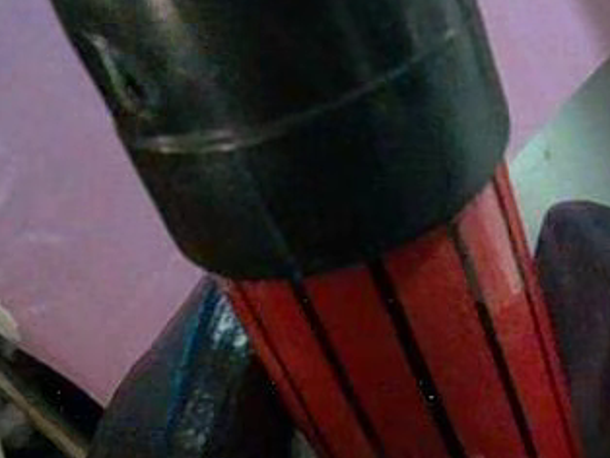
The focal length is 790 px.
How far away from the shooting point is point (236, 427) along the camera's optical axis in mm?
64

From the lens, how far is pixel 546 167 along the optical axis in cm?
60.0

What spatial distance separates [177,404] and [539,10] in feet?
1.781

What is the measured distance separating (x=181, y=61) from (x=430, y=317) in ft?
0.084

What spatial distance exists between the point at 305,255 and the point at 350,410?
1.5cm

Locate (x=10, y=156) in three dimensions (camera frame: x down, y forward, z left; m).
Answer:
(-0.038, 0.413, 0.148)

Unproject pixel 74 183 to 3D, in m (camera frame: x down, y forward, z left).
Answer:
(-0.026, 0.432, 0.121)

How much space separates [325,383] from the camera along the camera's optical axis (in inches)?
2.47

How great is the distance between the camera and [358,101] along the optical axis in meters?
0.052

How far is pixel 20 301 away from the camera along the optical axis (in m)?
0.440

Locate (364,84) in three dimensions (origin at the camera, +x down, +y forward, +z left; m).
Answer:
(-0.010, 0.052, -0.004)

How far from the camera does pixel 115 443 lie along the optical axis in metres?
0.065

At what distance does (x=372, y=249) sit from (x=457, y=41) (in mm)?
16

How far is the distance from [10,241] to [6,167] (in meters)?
0.040

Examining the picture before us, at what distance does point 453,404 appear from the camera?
0.199 feet

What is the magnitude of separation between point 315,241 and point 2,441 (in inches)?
29.61

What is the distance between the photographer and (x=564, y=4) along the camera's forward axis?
21.92 inches

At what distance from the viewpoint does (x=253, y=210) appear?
5.6cm
